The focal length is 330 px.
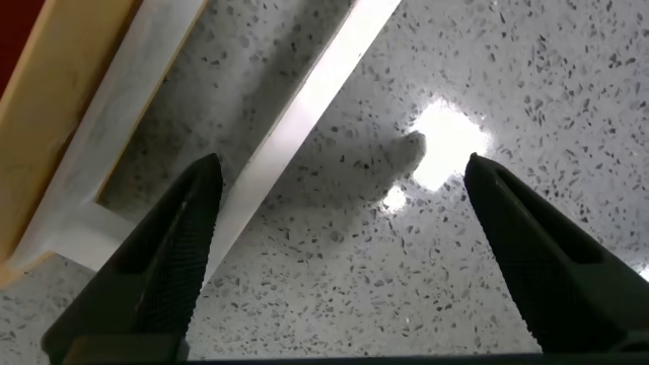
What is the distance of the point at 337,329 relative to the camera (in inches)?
6.97

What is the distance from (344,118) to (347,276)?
3.15 inches

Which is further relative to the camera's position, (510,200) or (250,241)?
(250,241)

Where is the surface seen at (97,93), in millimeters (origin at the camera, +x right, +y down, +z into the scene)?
(-77, -31, 114)

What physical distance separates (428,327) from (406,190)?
0.270 ft

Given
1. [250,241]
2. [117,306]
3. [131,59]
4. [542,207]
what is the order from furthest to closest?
[250,241]
[131,59]
[542,207]
[117,306]

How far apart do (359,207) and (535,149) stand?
0.290 feet

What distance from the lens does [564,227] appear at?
0.272 feet

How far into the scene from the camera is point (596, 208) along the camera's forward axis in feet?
0.54

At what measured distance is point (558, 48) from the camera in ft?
0.47

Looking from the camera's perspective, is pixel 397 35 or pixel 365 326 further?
pixel 365 326

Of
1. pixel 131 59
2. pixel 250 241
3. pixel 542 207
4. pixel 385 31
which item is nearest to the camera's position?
pixel 542 207

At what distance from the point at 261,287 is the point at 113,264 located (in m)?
0.10

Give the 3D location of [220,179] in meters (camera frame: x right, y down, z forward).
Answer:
(-0.034, 0.000, 0.115)

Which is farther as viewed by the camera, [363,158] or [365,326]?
[365,326]

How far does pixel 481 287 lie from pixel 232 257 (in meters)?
0.13

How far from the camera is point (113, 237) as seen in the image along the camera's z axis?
0.13 meters

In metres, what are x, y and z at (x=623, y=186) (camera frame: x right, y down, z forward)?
(0.152, 0.002, 0.162)

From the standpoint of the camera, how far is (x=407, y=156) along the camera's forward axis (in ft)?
0.50

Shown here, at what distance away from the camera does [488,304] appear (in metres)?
0.18

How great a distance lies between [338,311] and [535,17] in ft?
0.54

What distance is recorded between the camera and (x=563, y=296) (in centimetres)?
7.4

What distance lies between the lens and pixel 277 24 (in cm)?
13.5
